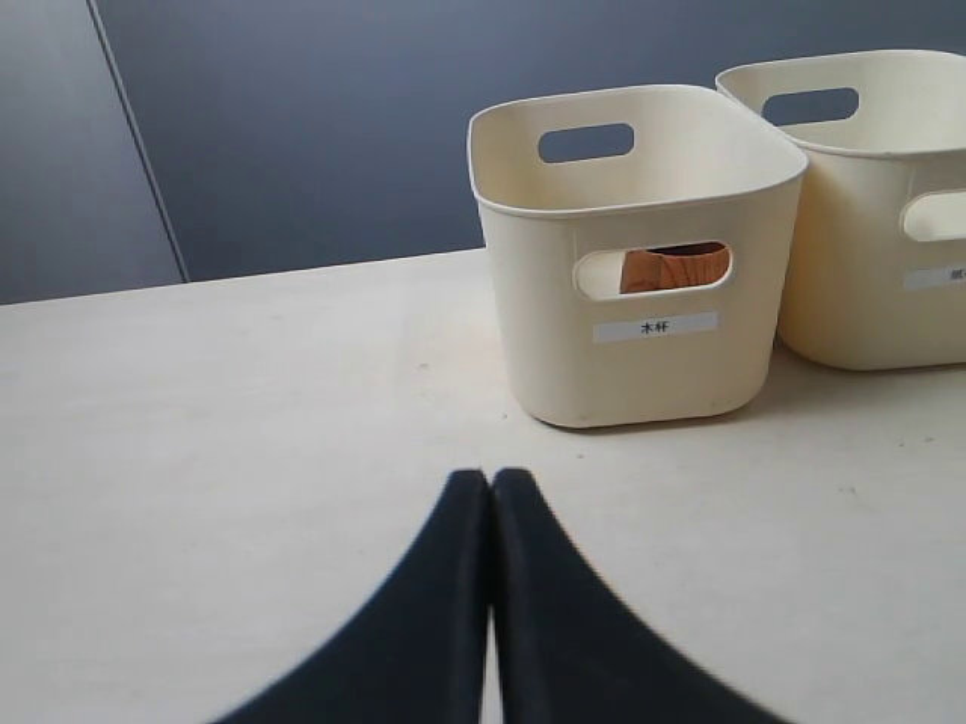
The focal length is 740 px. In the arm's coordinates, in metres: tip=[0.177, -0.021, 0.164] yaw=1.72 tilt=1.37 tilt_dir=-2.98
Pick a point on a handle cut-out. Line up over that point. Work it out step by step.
Handle cut-out: at (675, 270)
Going straight down, the gripper lands: below the image
Gap right in the image: about 0.125 m
Gap up in the image: about 0.375 m
Image right, in the arm's axes = (cos(yaw), sin(yaw)) = (cos(1.72), sin(1.72)) = (-0.149, 0.989)
Image up, in the arm's axes = (-sin(yaw), cos(yaw)) = (-0.989, -0.149)
Move = gap right * image right + gap up * image up = 0.125 * (-0.149, 0.989) + 0.375 * (-0.989, -0.149) = (-0.390, 0.068) m
Target = tip + move = (0.177, -0.021) + (-0.390, 0.068) = (-0.213, 0.047) m
Distance to move = sqrt((-0.390)^2 + 0.068^2) = 0.396 m
Lined up already (within 0.02 m)? 0.396 >= 0.02, so no
